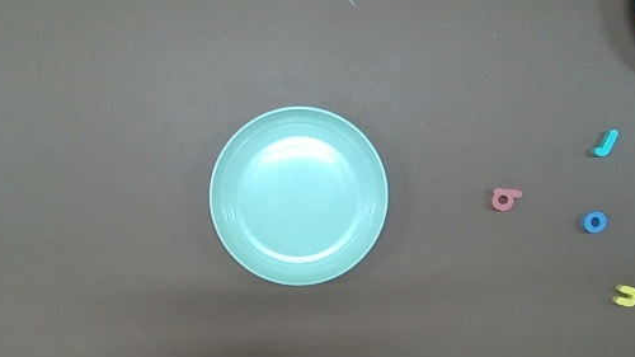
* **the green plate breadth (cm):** 20
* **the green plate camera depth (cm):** 57
